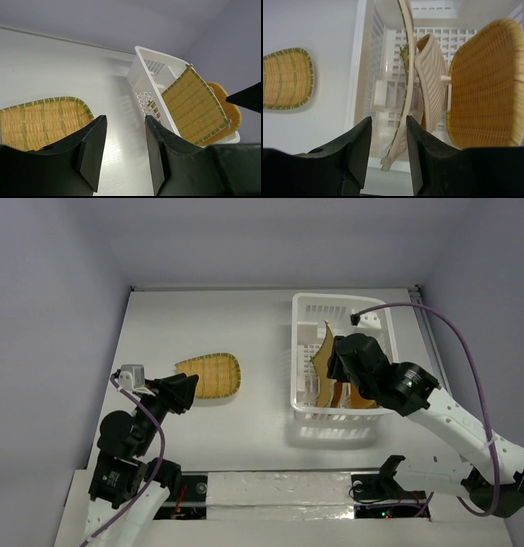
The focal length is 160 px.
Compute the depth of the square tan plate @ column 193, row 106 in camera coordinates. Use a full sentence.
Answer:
The distance between the lens and the square tan plate @ column 193, row 106 is 45.1cm.
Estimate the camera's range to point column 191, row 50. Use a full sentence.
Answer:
Relative to the camera, point column 191, row 50 sits at a depth of 99.0cm.
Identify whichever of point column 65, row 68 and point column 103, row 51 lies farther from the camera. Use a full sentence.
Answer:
Seen from the camera, of point column 65, row 68 and point column 103, row 51 the further one is point column 103, row 51.
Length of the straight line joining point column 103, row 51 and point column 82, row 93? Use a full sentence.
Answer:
The straight-line distance between point column 103, row 51 and point column 82, row 93 is 29.1cm.
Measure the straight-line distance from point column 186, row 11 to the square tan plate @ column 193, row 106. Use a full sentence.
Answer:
The direct distance between point column 186, row 11 and the square tan plate @ column 193, row 106 works out to 56.1cm.
